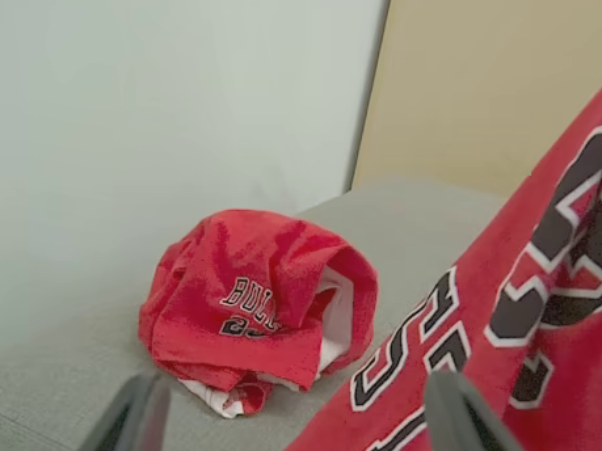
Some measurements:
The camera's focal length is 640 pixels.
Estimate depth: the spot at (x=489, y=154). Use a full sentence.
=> The camera is separated from the spot at (x=489, y=154) by 151.8 centimeters.
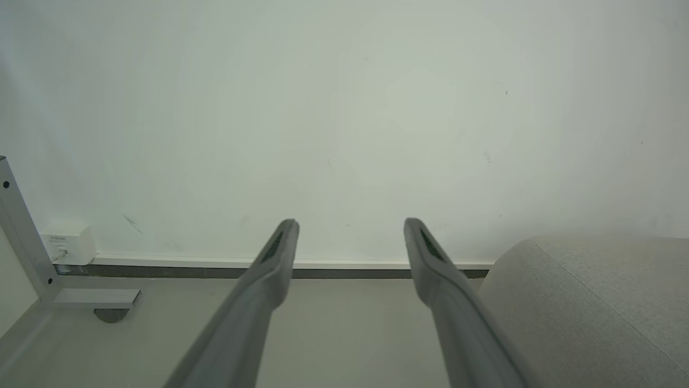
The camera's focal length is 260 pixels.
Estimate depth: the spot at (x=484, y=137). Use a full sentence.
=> The camera is separated from the spot at (x=484, y=137) by 66.5 centimeters.
